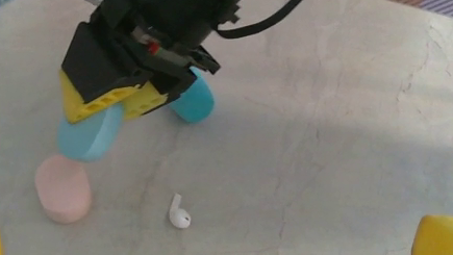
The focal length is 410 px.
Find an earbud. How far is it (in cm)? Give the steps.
Position in the image: (180, 219)
Endpoints: (172, 201), (184, 228)
Size in the image = √((184 − 172)² + (228 − 201)²) = 30 px
Real size ≈ 2.6 cm
Distance = focal length × real size / size in the image = 410 × 2.6 / 30 = 35.5 cm
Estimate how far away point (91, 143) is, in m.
0.30
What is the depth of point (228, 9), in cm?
27.5
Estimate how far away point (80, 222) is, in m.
0.34
